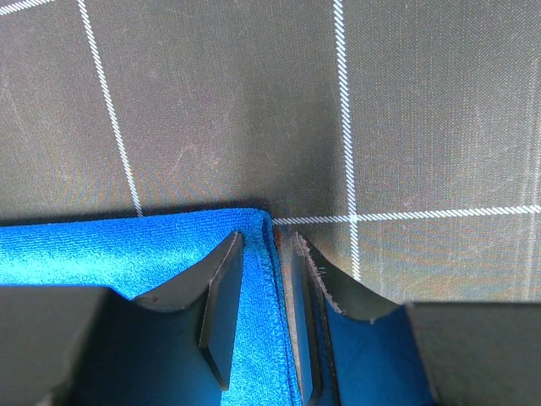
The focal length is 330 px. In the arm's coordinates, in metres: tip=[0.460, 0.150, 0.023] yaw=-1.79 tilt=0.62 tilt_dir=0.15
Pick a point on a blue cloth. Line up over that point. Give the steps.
Blue cloth: pixel (130, 255)
Going straight down, the gripper lands at: (266, 241)
Error right in the picture ~ -0.071 m
Error up in the picture ~ -0.015 m
Picture right, in the arm's axes = (cos(yaw), sin(yaw)) = (cos(-1.79), sin(-1.79)) = (-0.217, -0.976)
Picture up, in the arm's axes = (-sin(yaw), cos(yaw)) = (0.976, -0.217)
Move = error right * picture right + error up * picture up = -0.071 * (-0.217, -0.976) + (-0.015) * (0.976, -0.217) = (0.001, 0.073) m
New position = tip + move = (0.460, 0.150) + (0.001, 0.073) = (0.461, 0.223) m
Distance to move = sqrt(0.001**2 + 0.073**2) = 0.073 m
Already lined up (within 0.02 m)? 0.073 >= 0.02, so no
